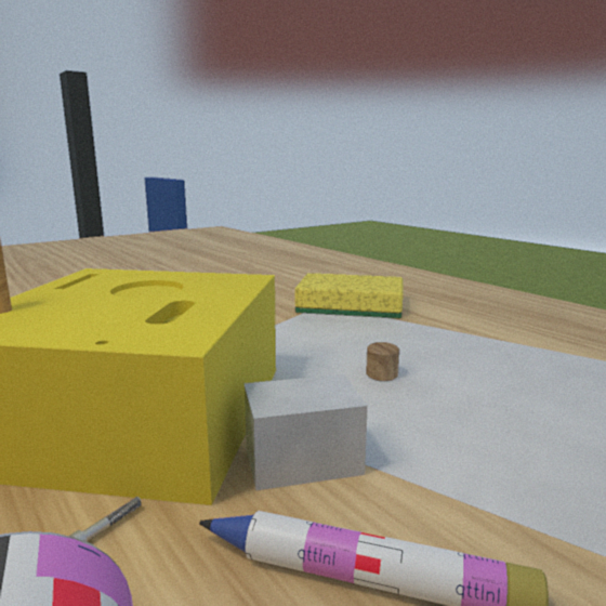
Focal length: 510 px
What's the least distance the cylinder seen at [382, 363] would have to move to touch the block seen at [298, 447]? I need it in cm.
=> 8.2
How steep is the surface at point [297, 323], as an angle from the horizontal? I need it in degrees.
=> 0
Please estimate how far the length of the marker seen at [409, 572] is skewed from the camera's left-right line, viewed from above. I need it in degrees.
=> 17
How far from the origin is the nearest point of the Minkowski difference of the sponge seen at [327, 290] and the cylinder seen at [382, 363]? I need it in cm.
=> 13.1
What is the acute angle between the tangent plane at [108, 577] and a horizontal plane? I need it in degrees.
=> 58
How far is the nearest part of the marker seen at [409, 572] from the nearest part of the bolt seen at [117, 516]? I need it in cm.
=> 3.7
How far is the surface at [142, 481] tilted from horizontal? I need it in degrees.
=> 90
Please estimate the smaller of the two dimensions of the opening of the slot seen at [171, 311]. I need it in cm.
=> 1.6
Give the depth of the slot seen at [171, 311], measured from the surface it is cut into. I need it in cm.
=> 0.9
